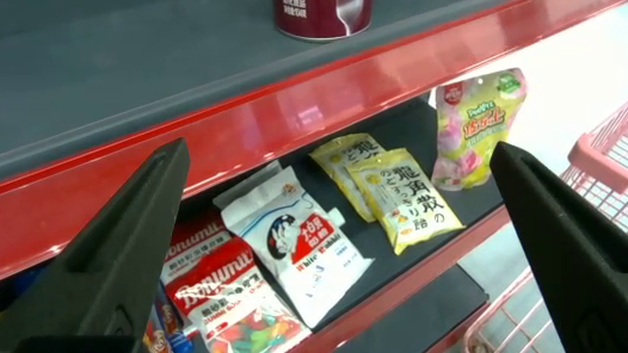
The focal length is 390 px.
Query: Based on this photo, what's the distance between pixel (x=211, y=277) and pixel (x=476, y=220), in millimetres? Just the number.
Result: 448
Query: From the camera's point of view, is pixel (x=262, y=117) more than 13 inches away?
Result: No
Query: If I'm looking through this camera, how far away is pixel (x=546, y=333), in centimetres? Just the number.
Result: 98.1
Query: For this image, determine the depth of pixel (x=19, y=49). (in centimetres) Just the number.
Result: 25.1
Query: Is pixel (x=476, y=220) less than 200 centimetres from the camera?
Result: Yes
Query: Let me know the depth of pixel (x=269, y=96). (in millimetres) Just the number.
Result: 215
